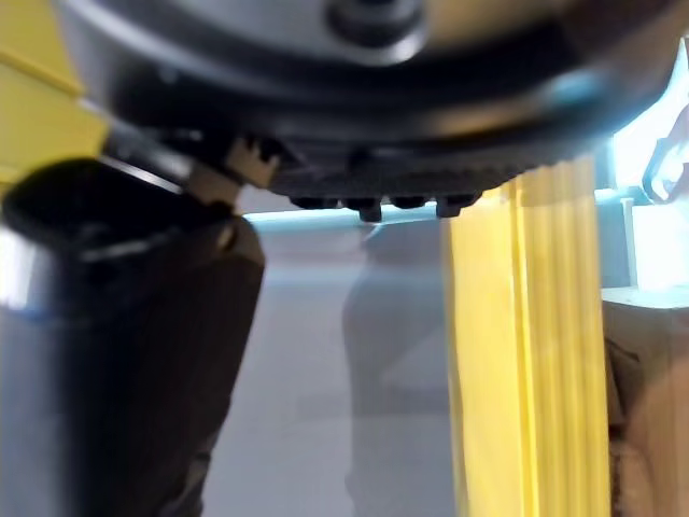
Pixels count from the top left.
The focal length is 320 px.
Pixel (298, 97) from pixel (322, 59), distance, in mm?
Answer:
6 mm
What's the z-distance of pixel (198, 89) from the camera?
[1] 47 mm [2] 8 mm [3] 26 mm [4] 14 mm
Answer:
1
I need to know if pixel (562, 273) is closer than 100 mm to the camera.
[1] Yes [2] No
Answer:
2
